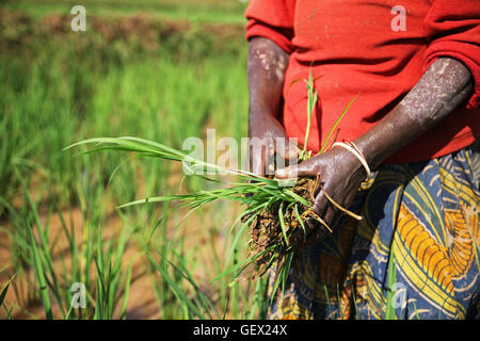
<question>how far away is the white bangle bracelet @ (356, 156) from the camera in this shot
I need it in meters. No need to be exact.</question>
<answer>0.64 m</answer>
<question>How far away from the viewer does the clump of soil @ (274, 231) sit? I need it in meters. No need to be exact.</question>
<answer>0.67 m</answer>
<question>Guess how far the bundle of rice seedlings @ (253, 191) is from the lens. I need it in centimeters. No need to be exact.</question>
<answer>65 cm</answer>
